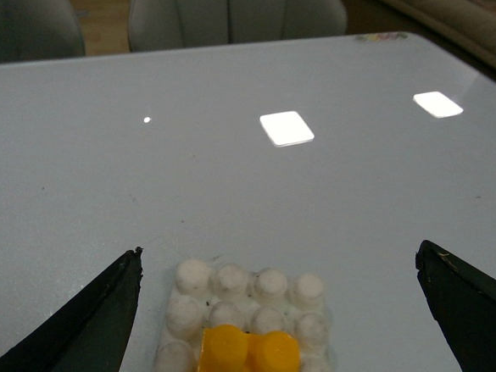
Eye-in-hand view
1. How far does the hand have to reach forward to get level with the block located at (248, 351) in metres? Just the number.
0.043
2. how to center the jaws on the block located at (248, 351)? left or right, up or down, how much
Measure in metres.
0.004 left, 0.122 down
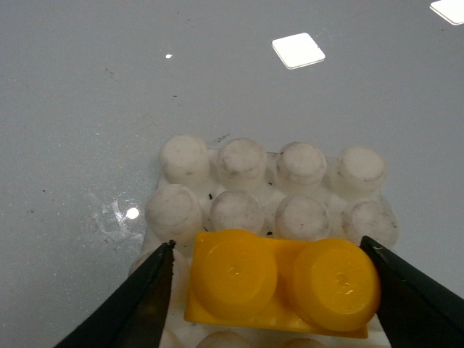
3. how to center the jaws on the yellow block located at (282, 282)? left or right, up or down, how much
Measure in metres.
0.007 right, 0.004 down
